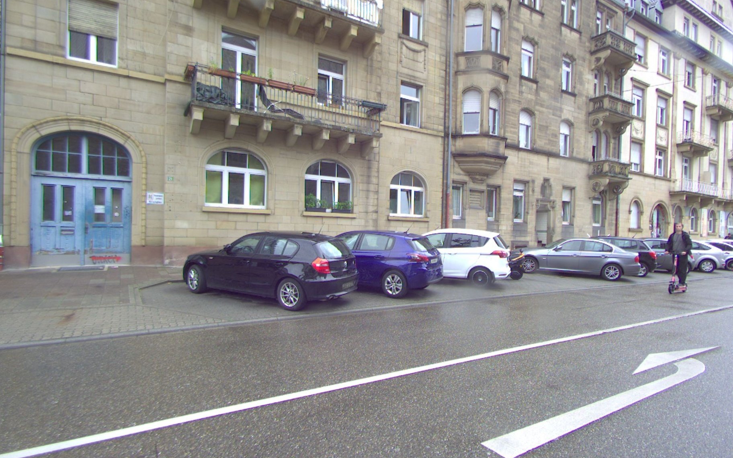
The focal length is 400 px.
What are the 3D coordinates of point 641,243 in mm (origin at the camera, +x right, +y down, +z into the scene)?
(9671, 486, 13857)

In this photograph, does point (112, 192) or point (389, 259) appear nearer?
point (389, 259)

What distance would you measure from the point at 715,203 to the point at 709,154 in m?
4.35

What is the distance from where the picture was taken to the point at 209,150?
1262 centimetres

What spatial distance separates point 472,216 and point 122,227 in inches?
563

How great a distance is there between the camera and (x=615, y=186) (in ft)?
83.2

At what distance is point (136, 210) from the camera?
11757 mm

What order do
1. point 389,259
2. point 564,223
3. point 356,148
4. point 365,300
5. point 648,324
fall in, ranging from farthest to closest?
point 564,223 > point 356,148 > point 389,259 > point 365,300 > point 648,324

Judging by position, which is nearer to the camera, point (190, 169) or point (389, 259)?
point (389, 259)

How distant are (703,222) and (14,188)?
4491 cm

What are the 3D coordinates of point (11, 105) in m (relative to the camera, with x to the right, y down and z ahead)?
(-9.15, -3.05, 10.32)

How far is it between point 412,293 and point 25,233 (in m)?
10.4

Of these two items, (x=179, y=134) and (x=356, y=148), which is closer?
(x=179, y=134)

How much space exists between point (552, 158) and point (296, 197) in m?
15.6

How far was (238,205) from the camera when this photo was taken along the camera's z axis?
43.0ft

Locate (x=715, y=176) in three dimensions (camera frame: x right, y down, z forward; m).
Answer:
(30.71, -4.42, 34.62)

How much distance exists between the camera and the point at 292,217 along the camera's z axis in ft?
45.5

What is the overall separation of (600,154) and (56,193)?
27.7 meters

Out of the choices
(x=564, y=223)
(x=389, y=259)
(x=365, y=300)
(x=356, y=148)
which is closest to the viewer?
(x=365, y=300)

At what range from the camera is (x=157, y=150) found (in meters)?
12.0

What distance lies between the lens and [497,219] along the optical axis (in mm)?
19969

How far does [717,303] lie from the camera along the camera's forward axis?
29.6 feet

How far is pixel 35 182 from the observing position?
10.8 m
